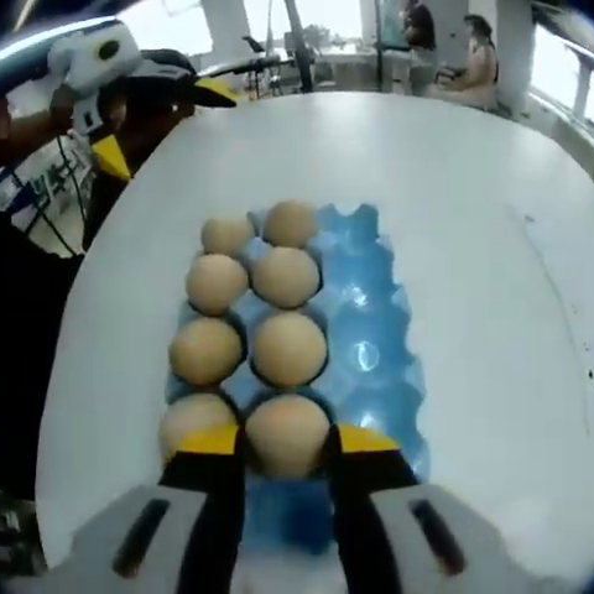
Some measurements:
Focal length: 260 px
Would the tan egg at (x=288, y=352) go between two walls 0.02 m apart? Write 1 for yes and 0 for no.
0

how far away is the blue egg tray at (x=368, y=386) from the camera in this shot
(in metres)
Seen from the camera, the blue egg tray at (x=368, y=386) lies at a depth of 0.133 m.

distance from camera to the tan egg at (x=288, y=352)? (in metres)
The tan egg at (x=288, y=352) has a depth from the camera of 0.121 m.

